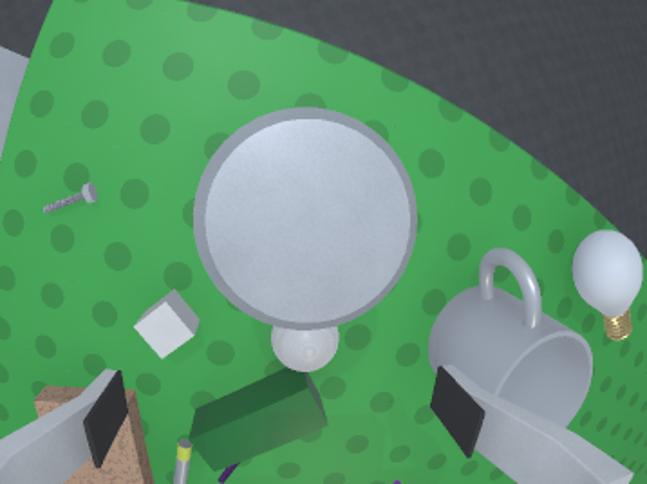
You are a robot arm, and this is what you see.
Do you think the can near (304, 219) or the box near (121, 463) is closer to the camera? For the can near (304, 219) versus the box near (121, 463), closer to the camera is the can.
Does the mug near (503, 336) appear closer to the camera than the spot at (147, 441) in this picture? yes
Check which of the battery near (181, 463) and the cube near (167, 324) is farther from the camera. Of the battery near (181, 463) and the cube near (167, 324), the one sitting further away is the battery.
What is the depth value of the block near (257, 418)? The camera is separated from the block near (257, 418) by 20.7cm.
Now find how far the box near (121, 463) is from the block near (257, 418). Measured point to point, the block near (257, 418) and the box near (121, 463) are 11.3cm apart.
If I'm looking through this camera, how far away is the bolt near (76, 197)? The estimated depth of the bolt near (76, 197) from the camera is 19.5cm.
